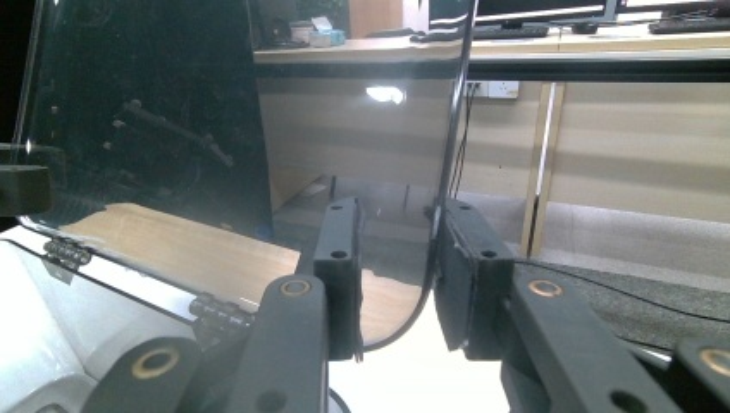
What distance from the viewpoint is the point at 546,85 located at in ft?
3.50

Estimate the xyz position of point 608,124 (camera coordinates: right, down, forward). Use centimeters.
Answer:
(70.0, -23.4, 105.8)

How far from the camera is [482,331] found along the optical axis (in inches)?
3.29

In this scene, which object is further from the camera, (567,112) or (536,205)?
(536,205)

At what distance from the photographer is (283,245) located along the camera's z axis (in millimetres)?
171

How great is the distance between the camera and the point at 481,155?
4.105ft

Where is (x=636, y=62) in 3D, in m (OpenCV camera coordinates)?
(0.495, -0.262, 0.672)

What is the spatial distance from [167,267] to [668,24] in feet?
4.61

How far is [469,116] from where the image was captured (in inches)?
47.09

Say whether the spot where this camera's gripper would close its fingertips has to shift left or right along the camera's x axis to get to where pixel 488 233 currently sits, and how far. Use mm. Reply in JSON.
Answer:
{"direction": "right", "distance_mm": 22}

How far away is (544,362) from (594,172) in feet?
4.19

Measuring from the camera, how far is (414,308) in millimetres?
123

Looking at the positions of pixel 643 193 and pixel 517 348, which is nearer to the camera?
pixel 517 348

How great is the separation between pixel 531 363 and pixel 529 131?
1212 millimetres

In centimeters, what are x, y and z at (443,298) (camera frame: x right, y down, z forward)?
(2.2, 2.5, 10.1)

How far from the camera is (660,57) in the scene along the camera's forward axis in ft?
2.18

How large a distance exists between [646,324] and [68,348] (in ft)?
4.41

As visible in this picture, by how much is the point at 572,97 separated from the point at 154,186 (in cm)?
116.2

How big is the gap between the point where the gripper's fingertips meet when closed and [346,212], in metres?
0.02

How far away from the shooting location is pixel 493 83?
110.7 cm

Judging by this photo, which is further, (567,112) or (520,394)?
(567,112)

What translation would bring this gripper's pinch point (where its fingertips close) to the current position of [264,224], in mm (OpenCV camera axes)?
(-56, 0, 64)

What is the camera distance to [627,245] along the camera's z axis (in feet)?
4.59

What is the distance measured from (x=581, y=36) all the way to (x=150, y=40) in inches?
47.86

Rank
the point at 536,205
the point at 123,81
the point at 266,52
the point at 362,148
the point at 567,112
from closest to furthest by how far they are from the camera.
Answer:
the point at 362,148
the point at 266,52
the point at 123,81
the point at 567,112
the point at 536,205

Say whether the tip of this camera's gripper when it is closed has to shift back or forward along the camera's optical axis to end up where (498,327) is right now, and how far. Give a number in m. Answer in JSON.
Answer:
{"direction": "back", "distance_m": 0.031}

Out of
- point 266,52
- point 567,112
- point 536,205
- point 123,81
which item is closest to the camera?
point 266,52
